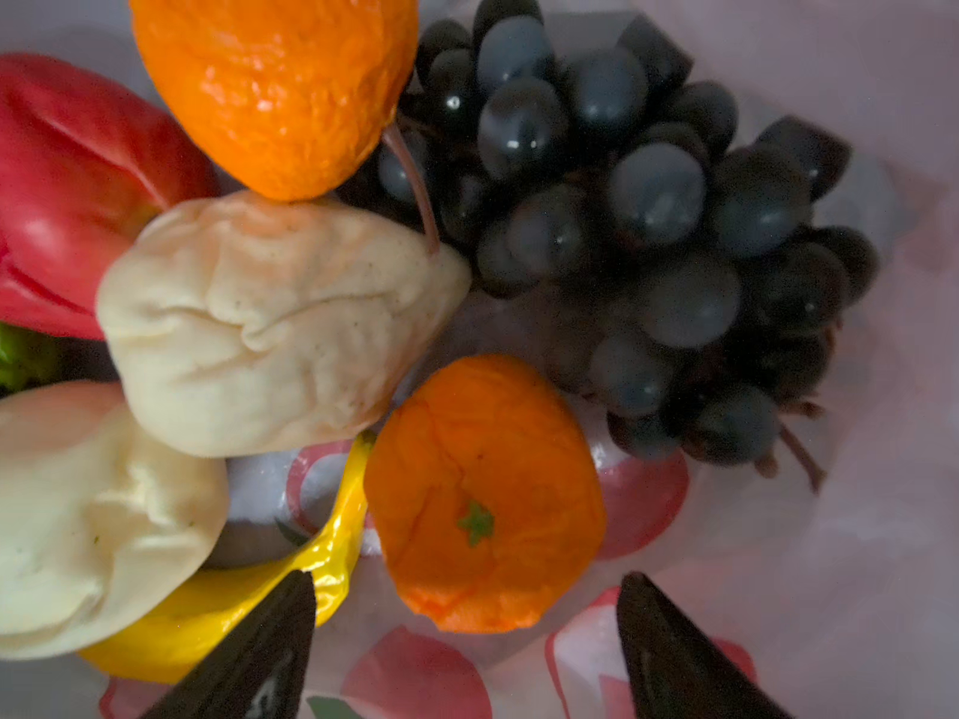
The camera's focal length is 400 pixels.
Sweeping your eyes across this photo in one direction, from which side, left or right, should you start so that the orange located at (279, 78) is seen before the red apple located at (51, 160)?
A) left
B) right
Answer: B
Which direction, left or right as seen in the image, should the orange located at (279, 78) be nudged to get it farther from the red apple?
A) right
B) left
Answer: A
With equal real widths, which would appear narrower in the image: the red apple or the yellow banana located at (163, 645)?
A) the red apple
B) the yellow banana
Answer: B
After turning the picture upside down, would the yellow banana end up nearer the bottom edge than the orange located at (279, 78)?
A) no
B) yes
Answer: A
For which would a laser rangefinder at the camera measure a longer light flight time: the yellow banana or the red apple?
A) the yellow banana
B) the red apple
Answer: A
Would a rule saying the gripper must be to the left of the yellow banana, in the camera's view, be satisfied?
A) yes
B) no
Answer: B
